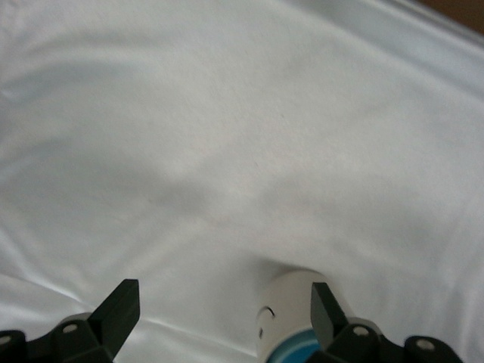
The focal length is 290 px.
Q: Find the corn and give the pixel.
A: The camera can't see the corn from here.
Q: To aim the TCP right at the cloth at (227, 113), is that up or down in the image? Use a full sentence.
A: Seen from the hand camera, aiming at the cloth at (227, 113) calls for a shift up.
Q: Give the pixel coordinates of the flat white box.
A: I don't see a flat white box.
